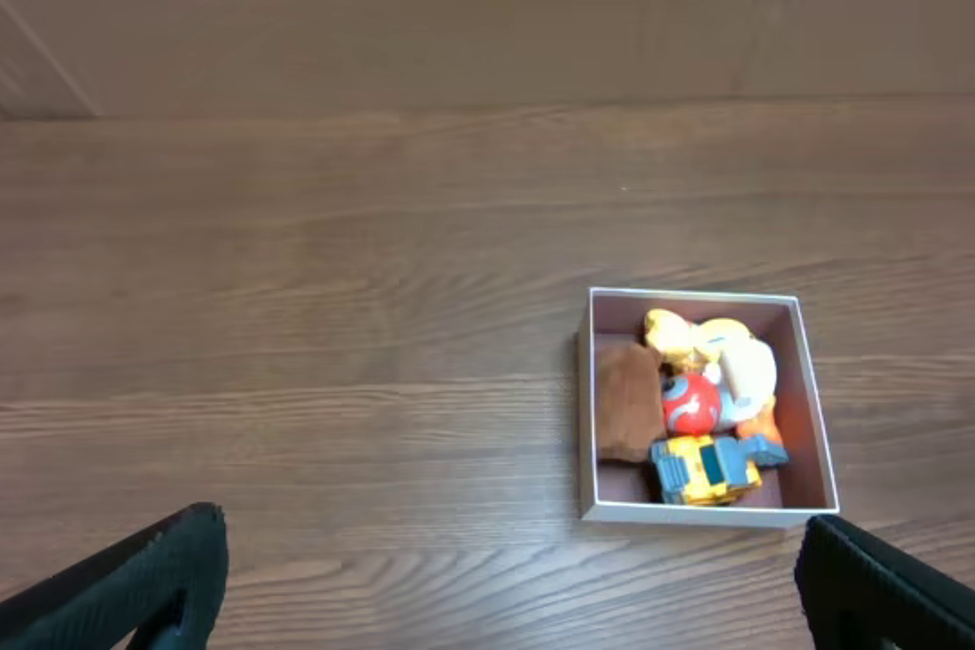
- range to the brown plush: 489mm.
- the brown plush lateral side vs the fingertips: Right.
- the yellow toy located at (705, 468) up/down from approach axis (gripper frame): 238mm down.
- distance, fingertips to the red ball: 435mm.
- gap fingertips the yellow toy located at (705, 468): 414mm.
